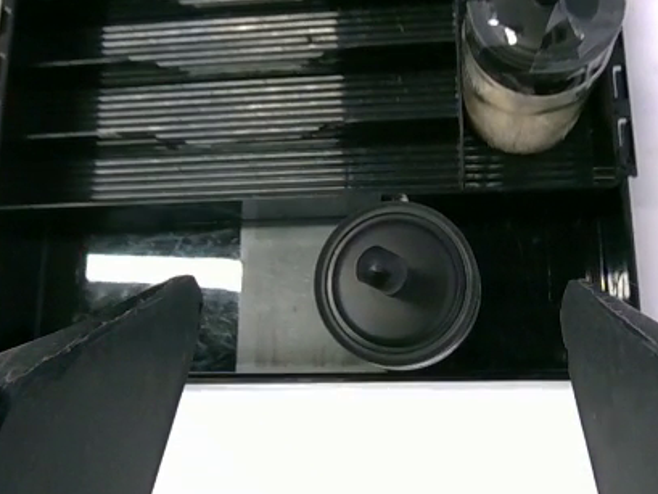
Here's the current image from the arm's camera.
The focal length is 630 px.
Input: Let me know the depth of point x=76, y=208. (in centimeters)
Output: about 33.5 centimeters
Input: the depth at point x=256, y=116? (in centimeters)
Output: about 35.9 centimeters
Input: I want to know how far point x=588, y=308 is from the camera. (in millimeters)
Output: about 125 millimeters
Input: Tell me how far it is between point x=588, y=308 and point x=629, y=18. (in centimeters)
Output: about 28.2 centimeters
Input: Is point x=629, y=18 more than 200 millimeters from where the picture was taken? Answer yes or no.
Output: yes
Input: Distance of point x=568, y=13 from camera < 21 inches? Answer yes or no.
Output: yes
